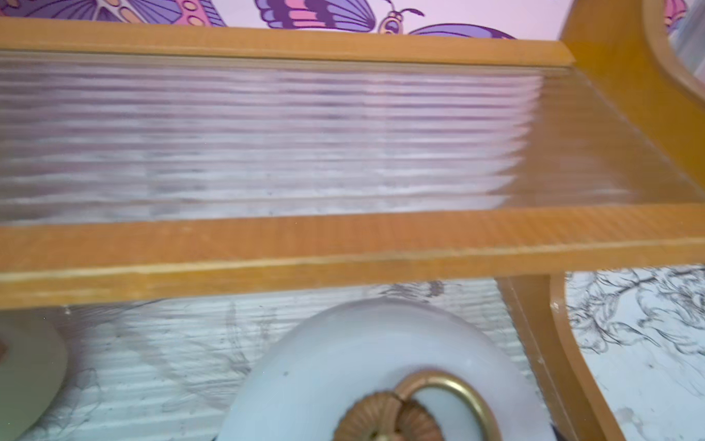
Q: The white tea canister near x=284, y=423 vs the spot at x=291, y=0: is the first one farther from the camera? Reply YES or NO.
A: NO
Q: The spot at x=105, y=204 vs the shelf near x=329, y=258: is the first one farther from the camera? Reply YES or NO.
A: YES
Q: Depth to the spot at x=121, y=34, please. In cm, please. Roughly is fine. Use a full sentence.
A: The camera sees the spot at x=121, y=34 at a depth of 18 cm.
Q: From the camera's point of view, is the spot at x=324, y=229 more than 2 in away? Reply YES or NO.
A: YES
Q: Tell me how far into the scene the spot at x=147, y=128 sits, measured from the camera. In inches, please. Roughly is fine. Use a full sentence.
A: The spot at x=147, y=128 sits 5 in from the camera.
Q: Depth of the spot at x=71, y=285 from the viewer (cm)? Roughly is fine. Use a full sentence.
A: The spot at x=71, y=285 has a depth from the camera of 8 cm.
